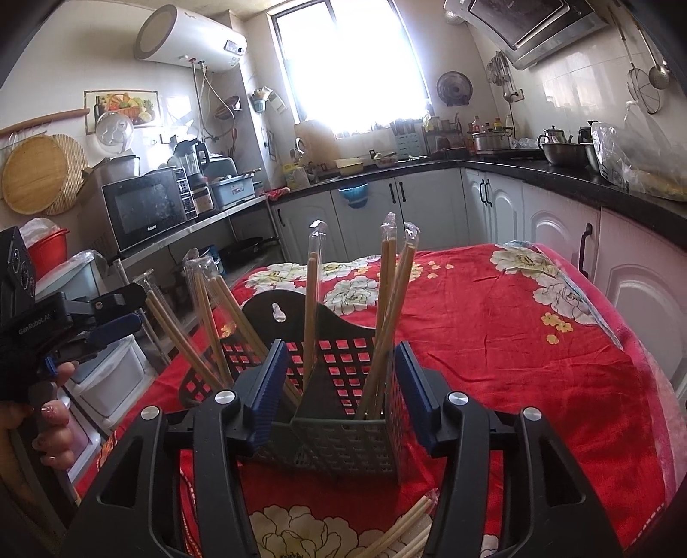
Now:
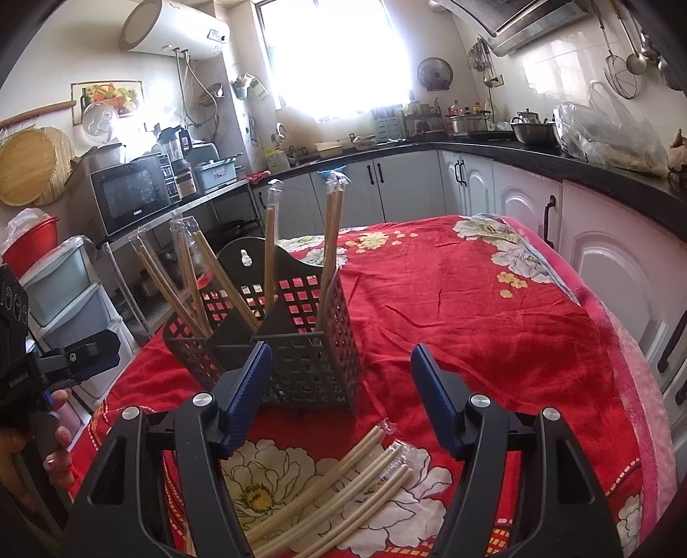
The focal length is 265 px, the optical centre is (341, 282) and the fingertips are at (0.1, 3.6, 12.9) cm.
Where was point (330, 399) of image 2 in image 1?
[375, 470]
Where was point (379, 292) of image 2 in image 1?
[419, 336]
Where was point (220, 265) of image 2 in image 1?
[246, 318]
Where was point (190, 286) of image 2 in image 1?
[208, 336]
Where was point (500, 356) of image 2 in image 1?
[551, 415]
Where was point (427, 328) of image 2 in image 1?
[476, 383]
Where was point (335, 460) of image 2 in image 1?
[380, 532]
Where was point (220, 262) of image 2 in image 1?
[245, 314]
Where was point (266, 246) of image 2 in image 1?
[307, 305]
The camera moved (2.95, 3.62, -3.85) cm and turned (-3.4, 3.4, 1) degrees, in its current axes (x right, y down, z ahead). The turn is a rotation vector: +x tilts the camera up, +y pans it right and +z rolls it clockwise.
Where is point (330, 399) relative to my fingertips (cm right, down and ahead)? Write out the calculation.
In image 1: (375, 470)
Lens distortion: too large to triangulate
Estimated depth ≈ 22.1 cm
Right of the camera ≈ -0.9 cm
Down from the camera ≈ 10.5 cm
Offset = (right, down, depth) - fingertips = (-0.9, 10.5, 22.1) - (0.1, 3.6, 12.9) = (-1.0, 6.9, 9.2) cm
Between the fingers? no
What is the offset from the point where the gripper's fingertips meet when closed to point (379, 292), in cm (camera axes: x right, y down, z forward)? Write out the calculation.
In image 1: (419, 336)
Lens distortion: too large to triangulate
Estimated depth ≈ 38.3 cm
Right of the camera = (x - centre x) · depth / focal length = (379 - 341) · 38.3 / 265 = 5.5 cm
Down from the camera = (y - centre y) · depth / focal length = (292 - 282) · 38.3 / 265 = 1.4 cm
Offset = (right, down, depth) - fingertips = (5.5, 1.4, 38.3) - (0.1, 3.6, 12.9) = (5.4, -2.2, 25.4) cm
Between the fingers? no
